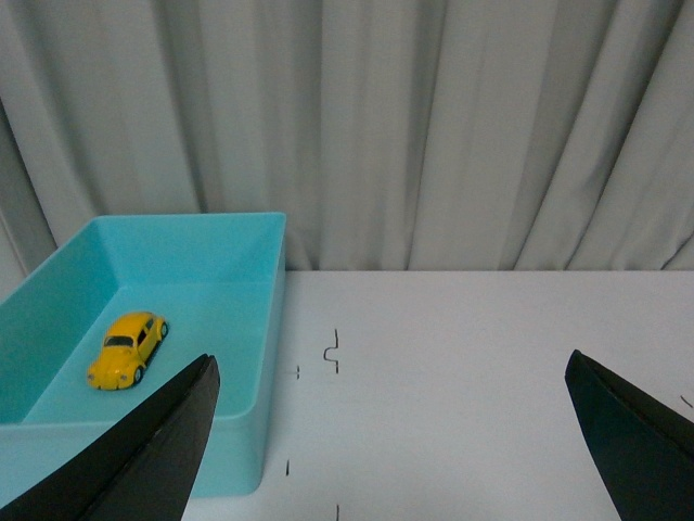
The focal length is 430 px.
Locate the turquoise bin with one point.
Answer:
(255, 357)

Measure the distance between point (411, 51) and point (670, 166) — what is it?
326mm

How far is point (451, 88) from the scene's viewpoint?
446 millimetres

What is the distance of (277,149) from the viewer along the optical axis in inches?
19.40

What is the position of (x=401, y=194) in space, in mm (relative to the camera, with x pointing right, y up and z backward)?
(67, 87, -524)

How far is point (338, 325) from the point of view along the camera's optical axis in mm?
507

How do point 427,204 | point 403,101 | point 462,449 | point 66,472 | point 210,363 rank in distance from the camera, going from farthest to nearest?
point 427,204 → point 403,101 → point 462,449 → point 210,363 → point 66,472

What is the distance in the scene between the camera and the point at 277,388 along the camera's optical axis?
426 mm

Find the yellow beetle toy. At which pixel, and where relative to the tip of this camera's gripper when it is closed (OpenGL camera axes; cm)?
(128, 348), offset (-21.9, -5.8, -31.3)

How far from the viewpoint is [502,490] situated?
345mm

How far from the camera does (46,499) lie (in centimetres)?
6.0

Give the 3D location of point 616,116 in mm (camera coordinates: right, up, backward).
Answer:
(291, 162, -463)

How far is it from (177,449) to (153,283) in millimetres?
513

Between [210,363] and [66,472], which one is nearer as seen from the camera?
[66,472]

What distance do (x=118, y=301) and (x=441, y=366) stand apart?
39.8cm

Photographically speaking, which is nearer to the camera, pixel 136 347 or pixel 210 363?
pixel 210 363

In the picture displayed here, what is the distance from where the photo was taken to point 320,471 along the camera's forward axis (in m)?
0.35

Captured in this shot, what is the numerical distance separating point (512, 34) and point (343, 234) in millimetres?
284

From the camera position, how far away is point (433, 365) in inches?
18.05
